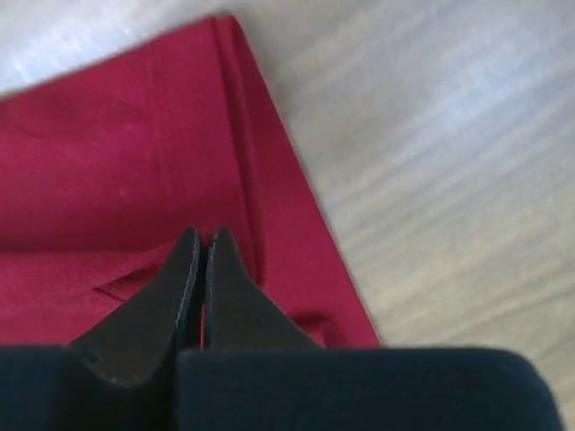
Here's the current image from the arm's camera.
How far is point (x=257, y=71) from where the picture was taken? It's roughly 19.9 centimeters from the lens.
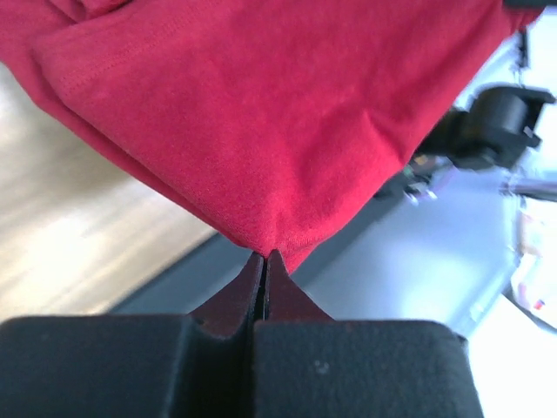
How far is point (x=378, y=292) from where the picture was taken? It's roughly 50.3 centimeters from the lens.
